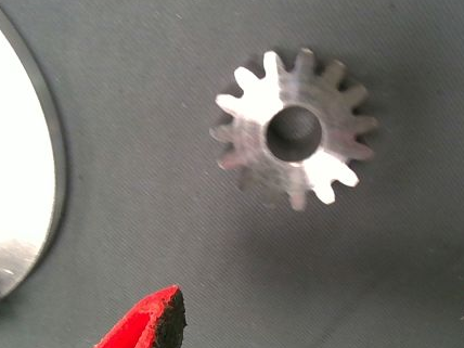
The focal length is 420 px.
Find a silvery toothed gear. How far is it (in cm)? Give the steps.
Pixel: (293, 162)
Edges: (218, 96), (370, 156)
Size in pixels = √((370 - 218)² + (156 - 96)²) = 163 px
Physical size ≈ 4.1 cm
Depth = focal length × physical size / size in pixels = 420 × 4.1 / 163 = 10.6 cm
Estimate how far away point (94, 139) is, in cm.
12.8
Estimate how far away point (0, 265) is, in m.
0.137
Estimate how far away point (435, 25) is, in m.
0.118
